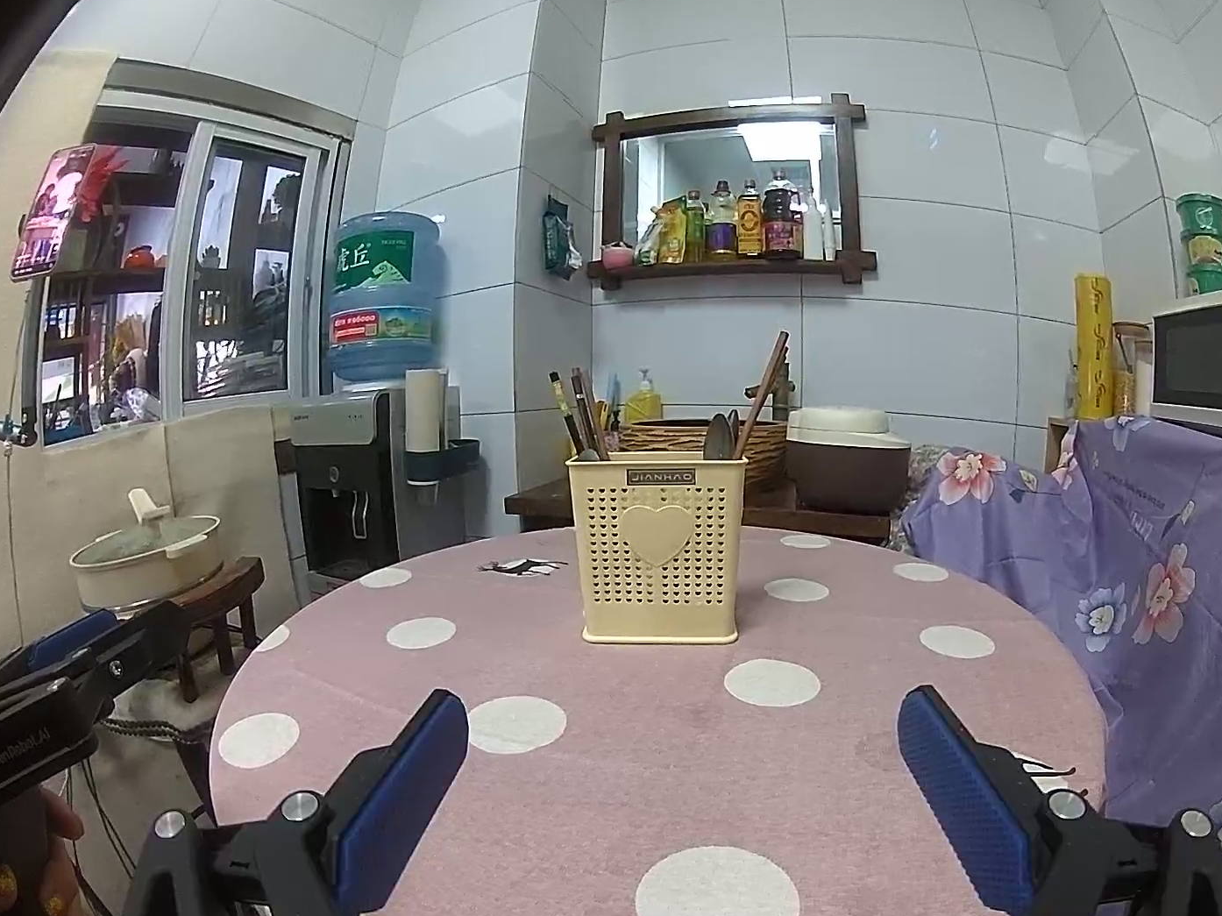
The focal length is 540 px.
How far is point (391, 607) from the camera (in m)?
0.518
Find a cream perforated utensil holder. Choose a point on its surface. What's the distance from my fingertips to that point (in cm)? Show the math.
Where the fingertips would meet: pixel (687, 687), depth ≈ 12.9 cm
Cream perforated utensil holder: pixel (654, 516), depth ≈ 42.3 cm
Forward = object depth - fingertip depth = 42.3 - 12.9 = 29.4 cm
Right of the fingertips ≈ -2.3 cm
Down from the fingertips ≈ -5.4 cm
Straight-line distance = sqrt(forward^2 + right^2 + down^2) = sqrt(29.4^2 + (-2.3)^2 + (-5.4)^2) = 30.0 cm
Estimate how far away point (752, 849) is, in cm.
22.8
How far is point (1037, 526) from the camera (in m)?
0.817
